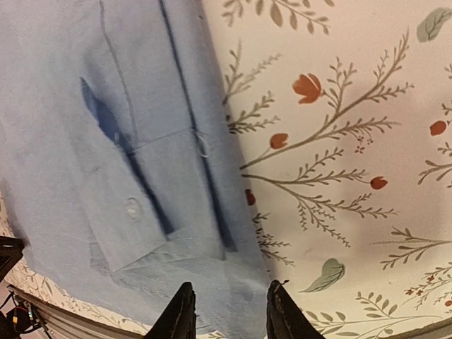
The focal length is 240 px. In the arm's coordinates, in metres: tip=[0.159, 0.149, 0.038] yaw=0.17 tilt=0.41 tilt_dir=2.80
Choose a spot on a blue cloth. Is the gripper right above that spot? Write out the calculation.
Blue cloth: pixel (124, 198)
Going straight down, the gripper lands at: (248, 258)
Gap right in the image ~ -0.075 m
Gap up in the image ~ 0.026 m
Image right, in the arm's axes = (cos(yaw), sin(yaw)) = (cos(0.17), sin(0.17)) = (0.986, 0.169)
Image up, in the arm's axes = (-sin(yaw), cos(yaw)) = (-0.169, 0.986)
Move = gap right * image right + gap up * image up = -0.075 * (0.986, 0.169) + 0.026 * (-0.169, 0.986) = (-0.078, 0.013) m
Target = tip + move = (0.159, 0.149) + (-0.078, 0.013) = (0.081, 0.162) m
Length of the move = sqrt((-0.078)**2 + 0.013**2) = 0.079 m
Lined up (within 0.02 m)? 0.079 >= 0.02, so no
